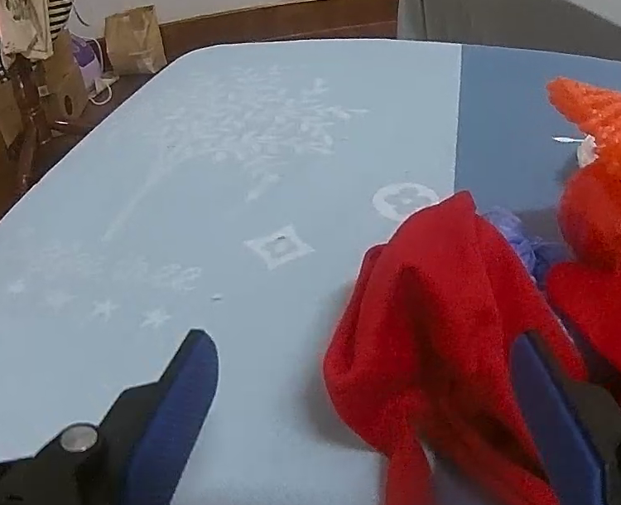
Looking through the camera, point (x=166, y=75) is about 434mm away.
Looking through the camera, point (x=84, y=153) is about 338mm away.
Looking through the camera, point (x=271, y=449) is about 164mm away.
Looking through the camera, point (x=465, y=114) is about 320mm away.
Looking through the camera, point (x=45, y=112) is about 1385mm away.
